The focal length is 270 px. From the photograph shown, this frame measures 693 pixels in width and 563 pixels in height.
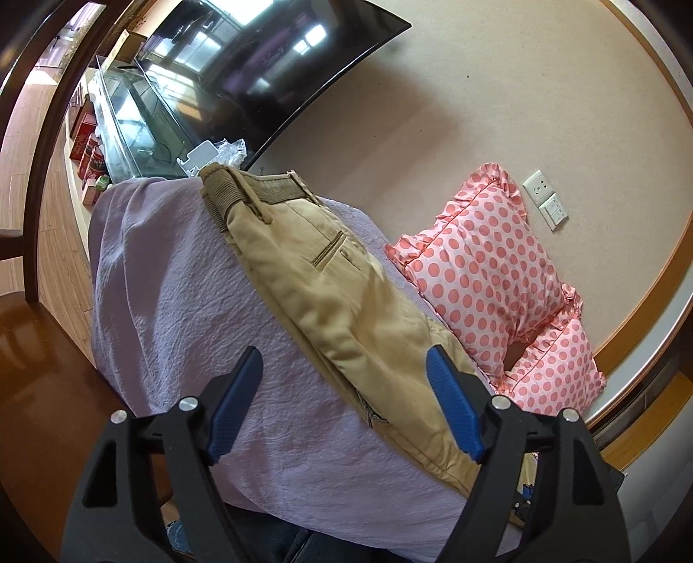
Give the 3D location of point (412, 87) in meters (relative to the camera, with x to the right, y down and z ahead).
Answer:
(0.206, -0.603, 0.639)

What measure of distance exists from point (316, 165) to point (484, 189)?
510 millimetres

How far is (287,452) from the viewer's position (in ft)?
0.587

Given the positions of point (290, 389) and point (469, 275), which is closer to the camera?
point (290, 389)

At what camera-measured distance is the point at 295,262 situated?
16.5 cm

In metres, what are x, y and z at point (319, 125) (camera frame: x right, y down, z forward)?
(-0.085, -0.502, 0.740)

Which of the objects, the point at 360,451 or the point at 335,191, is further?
the point at 335,191

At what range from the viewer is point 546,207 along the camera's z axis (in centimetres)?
61.4

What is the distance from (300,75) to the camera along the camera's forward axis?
0.551 meters

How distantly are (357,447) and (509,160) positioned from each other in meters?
0.817

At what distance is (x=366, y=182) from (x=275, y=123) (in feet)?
1.042

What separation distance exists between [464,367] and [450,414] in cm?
32.2

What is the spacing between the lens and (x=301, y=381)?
0.553 ft

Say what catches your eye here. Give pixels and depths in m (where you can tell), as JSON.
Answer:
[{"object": "glass cabinet", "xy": [130, 121]}, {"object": "lilac bedsheet", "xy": [182, 303], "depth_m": 0.167}, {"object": "dark TV", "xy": [268, 65], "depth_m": 0.558}]

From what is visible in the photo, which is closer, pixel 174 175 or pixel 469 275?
pixel 469 275

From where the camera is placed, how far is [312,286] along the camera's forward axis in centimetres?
16.0

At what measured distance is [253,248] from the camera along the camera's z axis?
0.491 ft

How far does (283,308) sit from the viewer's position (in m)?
0.154
